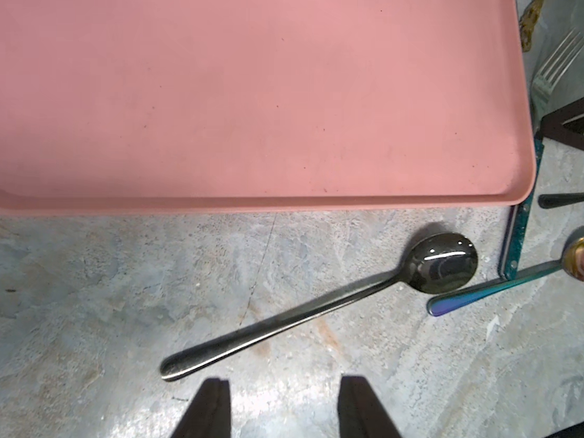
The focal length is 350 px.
Left/right offset of the spoon at (306,316) with respect to the end effector in centimetres? Leave out the unit. Positive means right. Answer: 1.1
Distance the end effector must still advance to draw level with the spoon at (306,316) in centimetres? Leave out the unit. Answer: 8.7
